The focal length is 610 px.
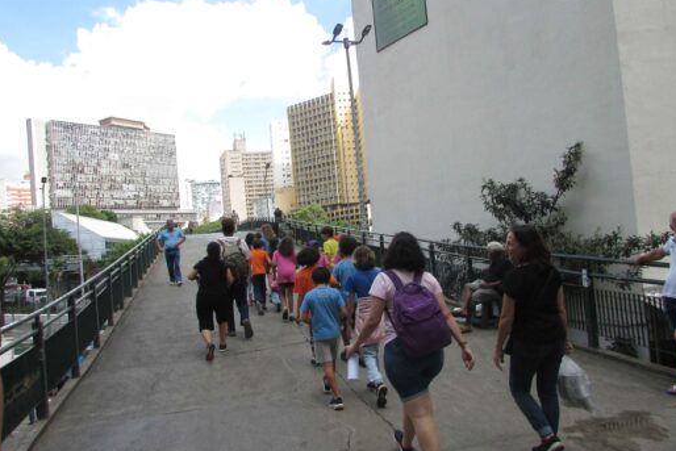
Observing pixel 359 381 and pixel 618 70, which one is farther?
pixel 618 70

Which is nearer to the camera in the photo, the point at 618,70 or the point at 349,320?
the point at 349,320

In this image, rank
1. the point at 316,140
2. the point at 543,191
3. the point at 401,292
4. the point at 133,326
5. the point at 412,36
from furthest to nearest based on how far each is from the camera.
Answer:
the point at 316,140 → the point at 412,36 → the point at 543,191 → the point at 133,326 → the point at 401,292

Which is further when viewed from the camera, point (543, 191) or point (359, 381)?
point (543, 191)

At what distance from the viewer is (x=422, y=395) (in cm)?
398

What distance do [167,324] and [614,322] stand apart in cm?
772

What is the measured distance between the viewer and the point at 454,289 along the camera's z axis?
12005 mm

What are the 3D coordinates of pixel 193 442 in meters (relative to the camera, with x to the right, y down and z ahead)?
(-1.27, 1.92, 5.36)

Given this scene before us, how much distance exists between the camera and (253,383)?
7.23 m

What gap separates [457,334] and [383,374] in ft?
10.7

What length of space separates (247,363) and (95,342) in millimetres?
3019

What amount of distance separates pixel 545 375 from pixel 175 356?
6074 millimetres

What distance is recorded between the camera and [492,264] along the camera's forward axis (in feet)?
29.3

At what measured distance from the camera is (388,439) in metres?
5.12

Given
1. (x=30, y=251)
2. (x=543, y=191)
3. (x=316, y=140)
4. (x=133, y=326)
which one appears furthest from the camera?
(x=316, y=140)

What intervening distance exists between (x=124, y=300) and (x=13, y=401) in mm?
8337

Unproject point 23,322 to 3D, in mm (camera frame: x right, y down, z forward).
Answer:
(-3018, 934, 5854)

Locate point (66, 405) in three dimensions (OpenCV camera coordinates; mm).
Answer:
(-3078, 2044, 6905)

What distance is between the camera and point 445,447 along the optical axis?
4.88 metres

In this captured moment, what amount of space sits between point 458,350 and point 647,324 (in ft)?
7.91

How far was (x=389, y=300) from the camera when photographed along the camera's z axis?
4105mm

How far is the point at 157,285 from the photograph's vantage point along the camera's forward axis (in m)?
16.5

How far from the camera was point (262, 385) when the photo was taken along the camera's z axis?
23.3 feet
